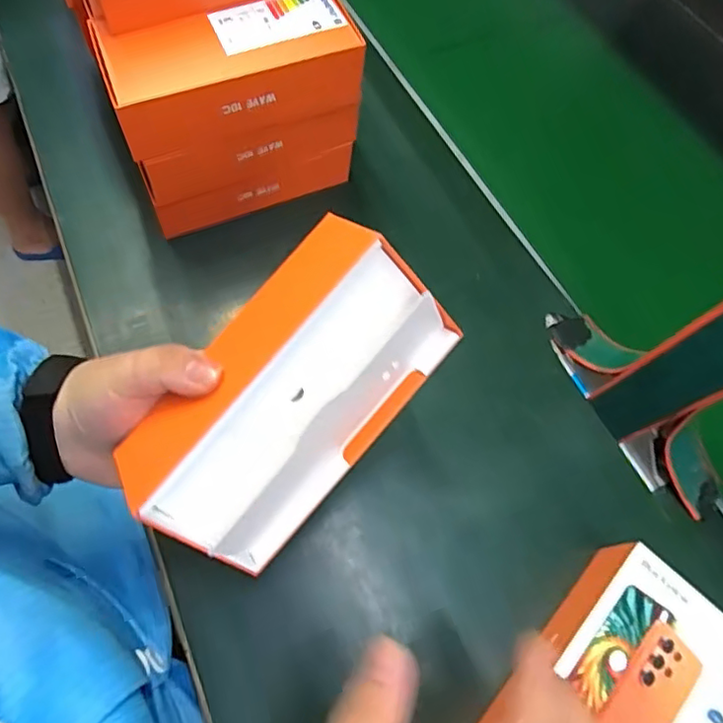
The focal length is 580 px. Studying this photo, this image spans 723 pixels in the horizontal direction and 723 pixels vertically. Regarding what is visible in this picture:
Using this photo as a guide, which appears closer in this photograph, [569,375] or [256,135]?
[256,135]

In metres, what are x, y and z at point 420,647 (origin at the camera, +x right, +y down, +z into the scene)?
(0.036, 0.189, 0.428)

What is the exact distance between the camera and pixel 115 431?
0.322m

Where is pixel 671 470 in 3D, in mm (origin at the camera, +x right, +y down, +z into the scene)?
(232, 78, 482)

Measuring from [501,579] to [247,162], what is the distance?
0.377 m

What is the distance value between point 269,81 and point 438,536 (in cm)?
35.5

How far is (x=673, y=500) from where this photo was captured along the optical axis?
1.586 feet

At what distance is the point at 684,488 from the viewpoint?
481mm

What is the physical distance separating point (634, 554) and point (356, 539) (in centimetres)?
18.1

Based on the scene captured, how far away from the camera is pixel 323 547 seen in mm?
444

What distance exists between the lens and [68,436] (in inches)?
13.06

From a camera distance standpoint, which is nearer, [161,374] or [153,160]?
[161,374]

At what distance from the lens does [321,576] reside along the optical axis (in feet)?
1.452

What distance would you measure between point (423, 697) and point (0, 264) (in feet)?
5.196

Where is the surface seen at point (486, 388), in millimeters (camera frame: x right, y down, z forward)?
(96, 17, 478)

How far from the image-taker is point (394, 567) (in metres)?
0.442

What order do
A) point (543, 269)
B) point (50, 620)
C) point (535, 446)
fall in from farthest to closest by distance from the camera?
point (543, 269), point (535, 446), point (50, 620)

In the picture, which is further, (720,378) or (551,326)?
(551,326)

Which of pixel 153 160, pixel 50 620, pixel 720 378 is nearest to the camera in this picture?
pixel 50 620

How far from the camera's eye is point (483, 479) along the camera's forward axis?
0.469 meters

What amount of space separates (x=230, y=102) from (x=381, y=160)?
215 mm

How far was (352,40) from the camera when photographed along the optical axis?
409 millimetres

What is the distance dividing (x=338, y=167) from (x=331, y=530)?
31.7 cm
